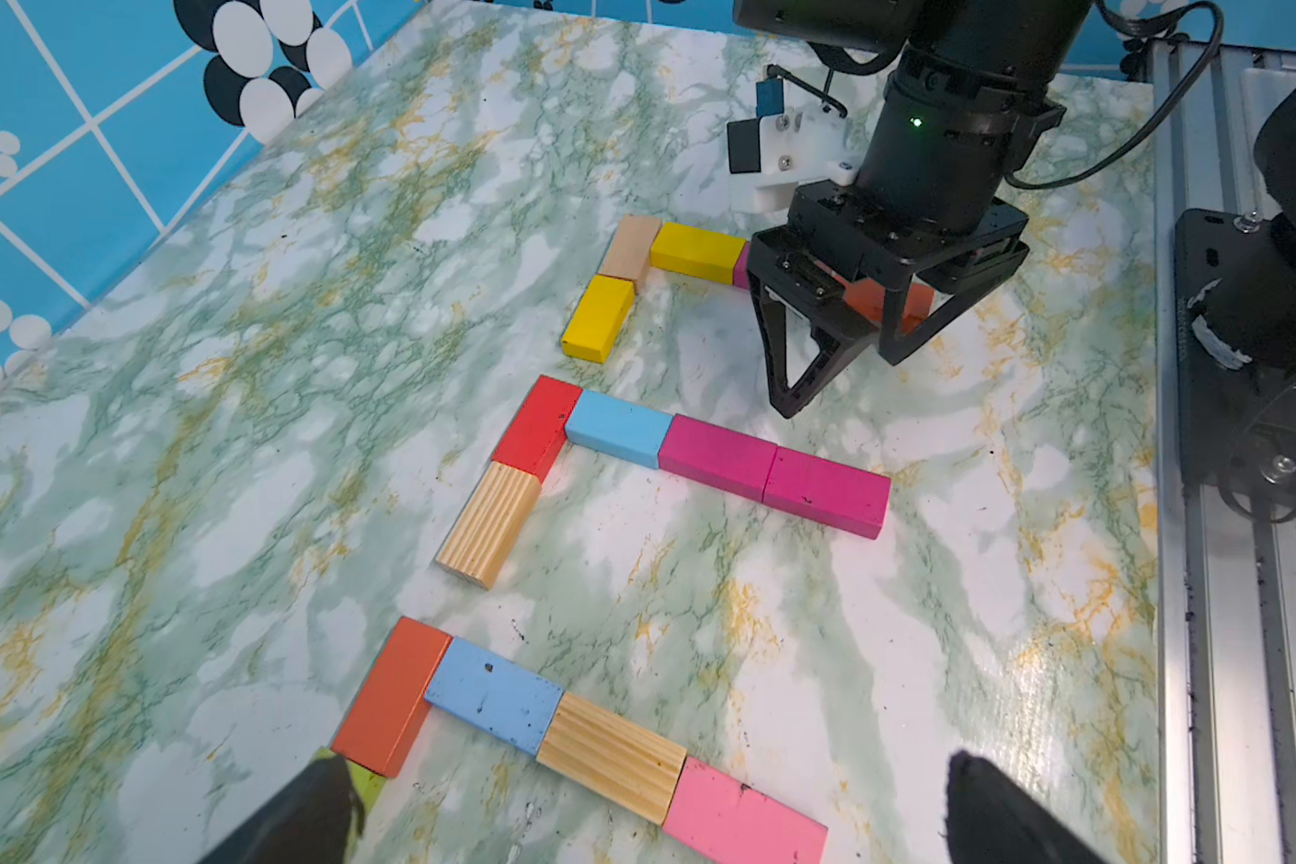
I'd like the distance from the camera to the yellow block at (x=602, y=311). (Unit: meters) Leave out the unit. 0.401
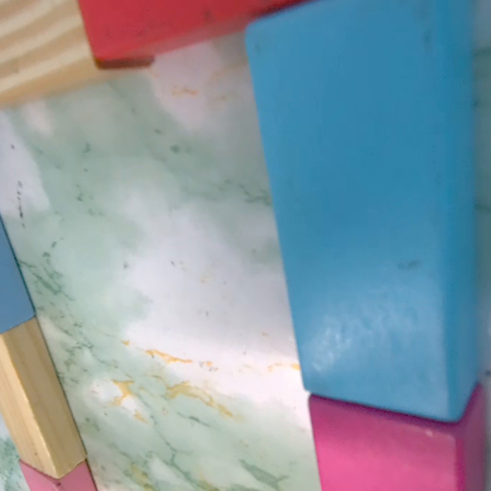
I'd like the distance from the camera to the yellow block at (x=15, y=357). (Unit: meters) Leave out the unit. 0.156
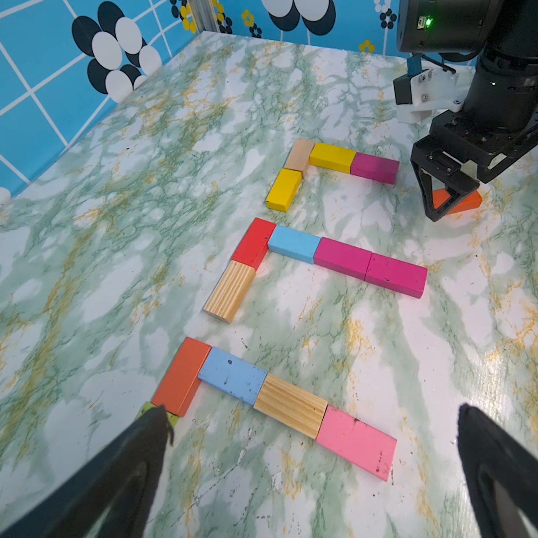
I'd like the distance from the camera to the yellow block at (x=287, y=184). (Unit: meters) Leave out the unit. 0.399
